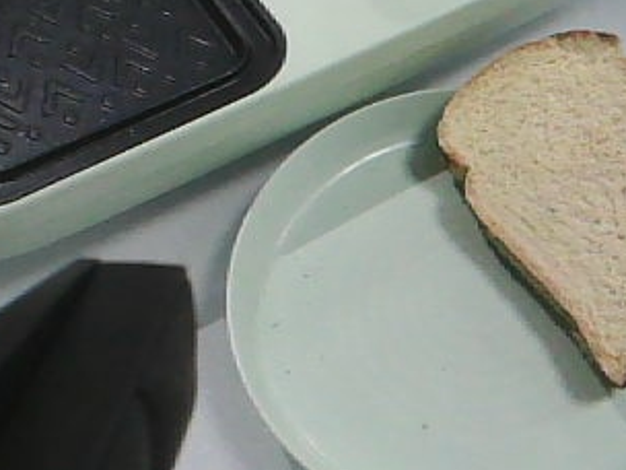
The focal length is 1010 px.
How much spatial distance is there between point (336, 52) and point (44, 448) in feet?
1.034

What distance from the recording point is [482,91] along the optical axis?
409 millimetres

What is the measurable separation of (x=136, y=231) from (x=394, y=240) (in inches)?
4.03

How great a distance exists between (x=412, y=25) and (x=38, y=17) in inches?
5.87

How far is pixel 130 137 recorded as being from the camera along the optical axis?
371 mm

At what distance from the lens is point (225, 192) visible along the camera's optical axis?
42.5cm

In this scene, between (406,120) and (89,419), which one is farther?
(406,120)

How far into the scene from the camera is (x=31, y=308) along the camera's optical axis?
0.340 ft

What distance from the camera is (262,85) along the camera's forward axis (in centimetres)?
38.1

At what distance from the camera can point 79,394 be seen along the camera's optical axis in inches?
3.74

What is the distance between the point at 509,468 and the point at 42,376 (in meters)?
0.278

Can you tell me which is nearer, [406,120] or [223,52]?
[223,52]

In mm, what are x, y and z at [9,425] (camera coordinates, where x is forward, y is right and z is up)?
(92, -25, -16)

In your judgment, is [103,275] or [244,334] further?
[244,334]

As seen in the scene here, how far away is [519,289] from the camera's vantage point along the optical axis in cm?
39.3

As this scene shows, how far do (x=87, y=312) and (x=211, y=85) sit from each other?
0.281 metres

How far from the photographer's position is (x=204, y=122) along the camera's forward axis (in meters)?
0.374

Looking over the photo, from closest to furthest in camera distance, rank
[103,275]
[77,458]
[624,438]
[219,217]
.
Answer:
[77,458] → [103,275] → [624,438] → [219,217]

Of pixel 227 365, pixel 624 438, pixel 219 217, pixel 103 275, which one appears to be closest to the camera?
pixel 103 275

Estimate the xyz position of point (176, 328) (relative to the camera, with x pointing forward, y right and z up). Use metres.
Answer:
(0.109, -0.014, -0.009)

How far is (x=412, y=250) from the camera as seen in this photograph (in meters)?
0.404

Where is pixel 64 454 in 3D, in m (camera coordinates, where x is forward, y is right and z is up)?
(0.088, -0.020, -0.017)

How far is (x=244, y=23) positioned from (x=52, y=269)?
0.391 ft
